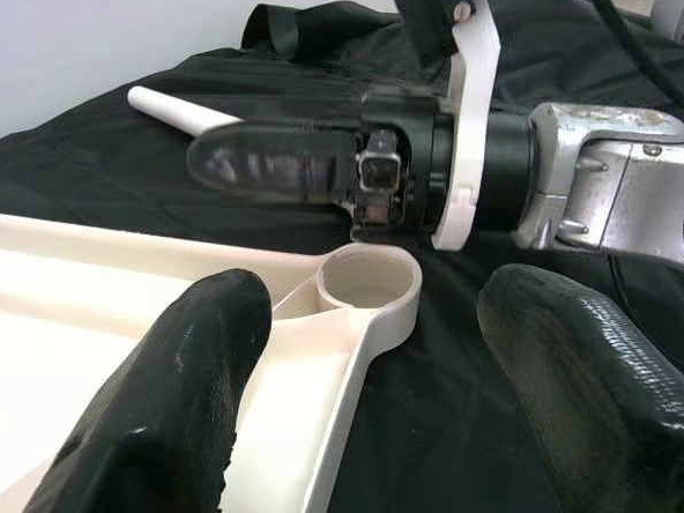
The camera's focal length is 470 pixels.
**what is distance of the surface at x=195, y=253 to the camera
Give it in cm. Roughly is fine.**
about 24 centimetres

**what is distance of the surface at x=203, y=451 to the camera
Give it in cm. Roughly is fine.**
about 6 centimetres

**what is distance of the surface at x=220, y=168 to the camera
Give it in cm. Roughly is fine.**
about 18 centimetres

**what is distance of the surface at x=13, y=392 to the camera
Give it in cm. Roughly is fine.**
about 22 centimetres

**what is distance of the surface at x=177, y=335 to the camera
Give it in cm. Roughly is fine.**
about 7 centimetres

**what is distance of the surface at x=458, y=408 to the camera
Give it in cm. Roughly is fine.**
about 20 centimetres

